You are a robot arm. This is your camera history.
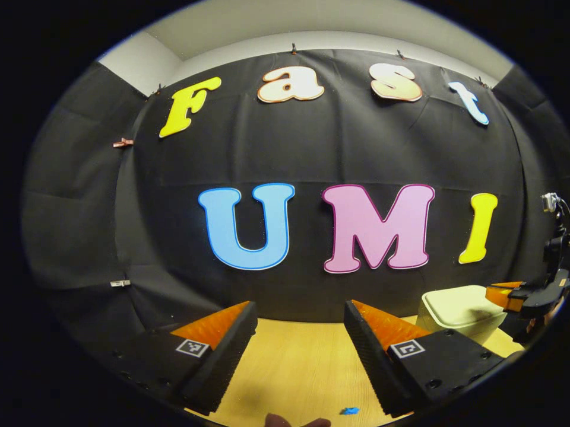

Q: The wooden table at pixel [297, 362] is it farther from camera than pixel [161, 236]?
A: no
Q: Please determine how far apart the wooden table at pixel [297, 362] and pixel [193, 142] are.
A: Best guess: 94.5 cm.
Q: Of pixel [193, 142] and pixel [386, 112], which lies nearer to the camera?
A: The closer one is pixel [386, 112].
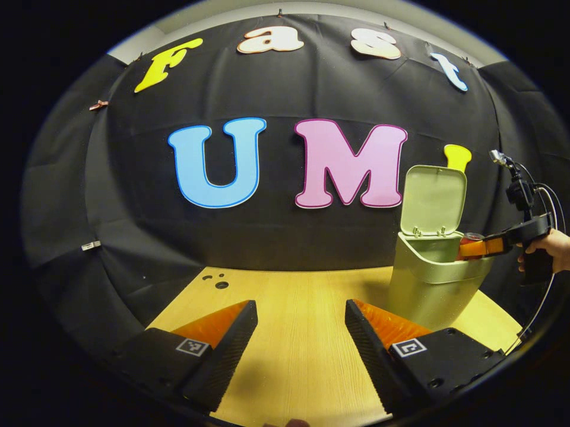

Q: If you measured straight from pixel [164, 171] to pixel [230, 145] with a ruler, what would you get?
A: Approximately 25.7 cm.
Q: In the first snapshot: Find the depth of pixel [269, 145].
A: I'd estimate 57.5 cm.
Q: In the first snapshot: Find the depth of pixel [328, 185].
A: About 54.3 cm from the camera.
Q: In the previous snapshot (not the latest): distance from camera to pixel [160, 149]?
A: Roughly 66.3 cm.
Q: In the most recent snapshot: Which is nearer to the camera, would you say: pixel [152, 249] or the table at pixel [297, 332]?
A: The table at pixel [297, 332] is nearer the lens.
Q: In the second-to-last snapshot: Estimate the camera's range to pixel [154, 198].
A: The depth is 65.4 cm.
